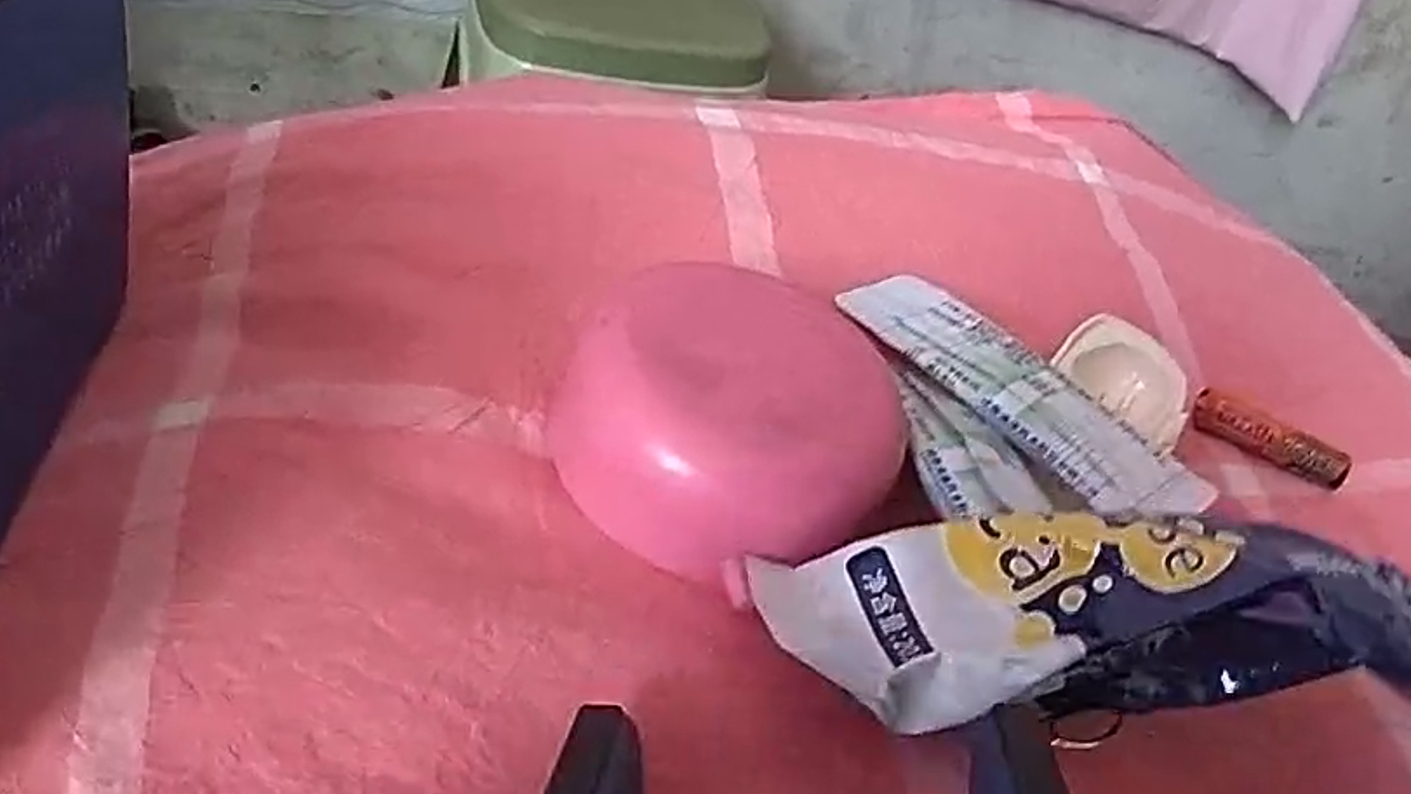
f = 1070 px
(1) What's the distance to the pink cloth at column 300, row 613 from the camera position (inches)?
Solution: 4.8 in.
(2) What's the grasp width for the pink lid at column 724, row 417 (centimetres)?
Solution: 5.0 cm.
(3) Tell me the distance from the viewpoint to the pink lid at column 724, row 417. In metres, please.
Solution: 0.152 m.
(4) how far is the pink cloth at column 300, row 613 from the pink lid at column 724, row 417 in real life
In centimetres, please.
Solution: 6.5 cm.
